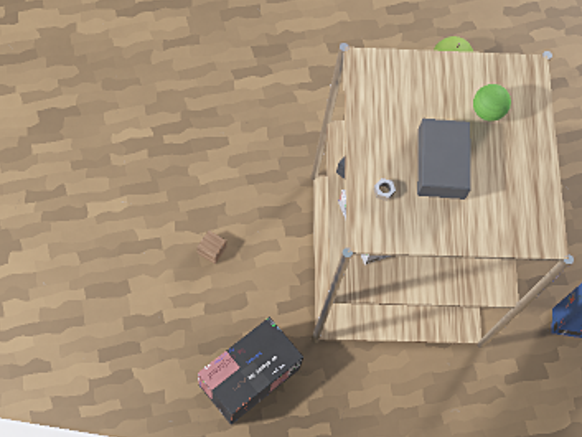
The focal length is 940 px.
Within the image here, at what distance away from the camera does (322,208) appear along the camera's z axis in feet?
4.462

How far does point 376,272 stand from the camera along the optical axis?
114.6 cm

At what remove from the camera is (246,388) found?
1185mm

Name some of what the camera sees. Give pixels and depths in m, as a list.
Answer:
- block (444, 159): 0.988 m
- ball (492, 103): 1.007 m

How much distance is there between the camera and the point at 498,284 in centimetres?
115.2

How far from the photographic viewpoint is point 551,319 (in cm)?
132.8

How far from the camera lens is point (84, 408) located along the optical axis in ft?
4.045

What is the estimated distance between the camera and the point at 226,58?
1450 millimetres

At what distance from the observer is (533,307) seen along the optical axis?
4.373ft
